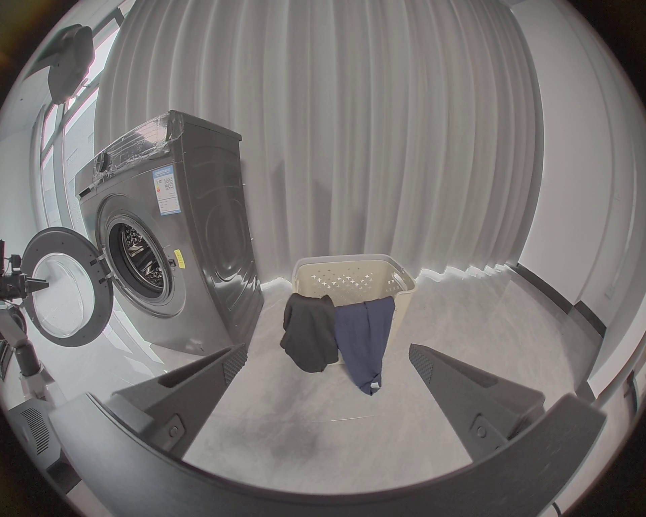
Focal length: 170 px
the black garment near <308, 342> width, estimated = 13 centimeters
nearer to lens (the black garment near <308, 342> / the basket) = the black garment
